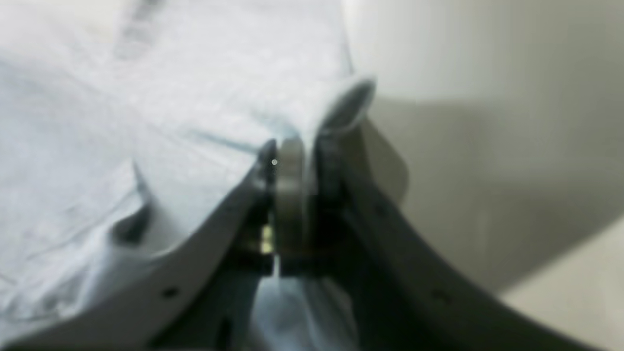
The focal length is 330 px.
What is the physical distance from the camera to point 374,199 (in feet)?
0.288

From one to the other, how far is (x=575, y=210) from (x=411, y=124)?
8.2cm

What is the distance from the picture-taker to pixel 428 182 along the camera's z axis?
16.6 cm

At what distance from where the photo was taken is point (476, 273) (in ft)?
0.526

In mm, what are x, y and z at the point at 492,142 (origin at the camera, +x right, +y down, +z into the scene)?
(86, -16, 157)

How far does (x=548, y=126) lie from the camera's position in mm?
150

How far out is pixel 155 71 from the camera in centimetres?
19.9

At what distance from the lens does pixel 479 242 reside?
160 mm

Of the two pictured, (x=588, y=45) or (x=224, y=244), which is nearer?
(x=224, y=244)

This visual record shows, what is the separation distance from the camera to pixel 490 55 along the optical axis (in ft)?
0.513

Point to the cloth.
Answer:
[341, 107]

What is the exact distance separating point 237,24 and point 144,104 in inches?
3.01

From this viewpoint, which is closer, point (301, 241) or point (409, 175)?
point (301, 241)

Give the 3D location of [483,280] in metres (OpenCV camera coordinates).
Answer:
(0.083, 0.051, 0.159)

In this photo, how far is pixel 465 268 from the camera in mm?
162

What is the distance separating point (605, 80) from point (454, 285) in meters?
0.143
